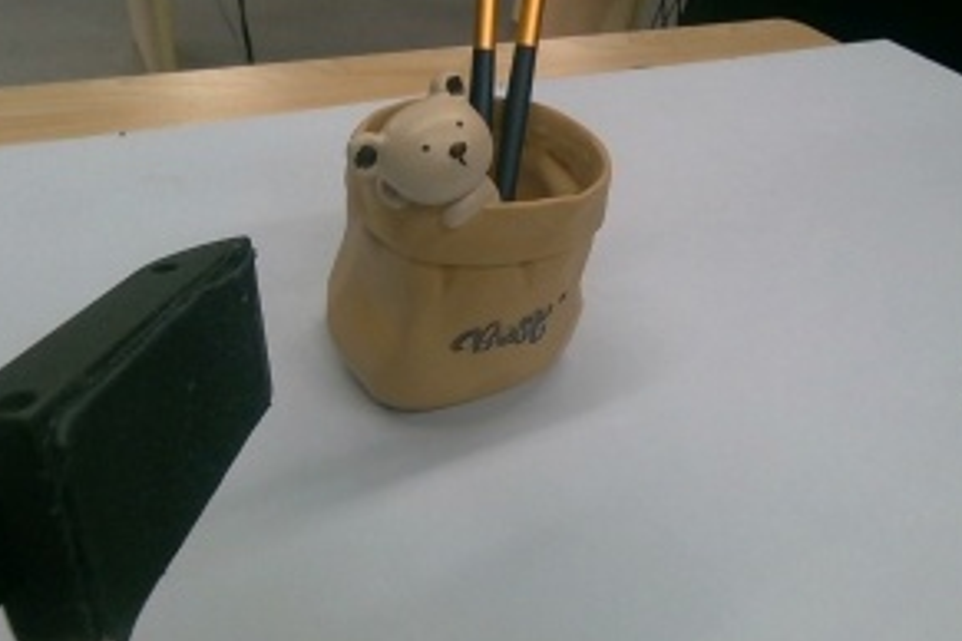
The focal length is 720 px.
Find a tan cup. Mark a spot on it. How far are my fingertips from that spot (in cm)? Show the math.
Where the fingertips would meet: at (610, 295), depth ≈ 11.2 cm
Tan cup: at (454, 302), depth ≈ 19.9 cm
Forward = object depth - fingertip depth = 19.9 - 11.2 = 8.7 cm
Right of the fingertips ≈ -3.5 cm
Down from the fingertips ≈ 0.7 cm
Distance = √(forward² + right² + down²) = √(8.7² + (-3.5)² + 0.7²) = 9.4 cm
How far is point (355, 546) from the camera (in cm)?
18.8
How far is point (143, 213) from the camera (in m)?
0.281
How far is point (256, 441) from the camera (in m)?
0.208
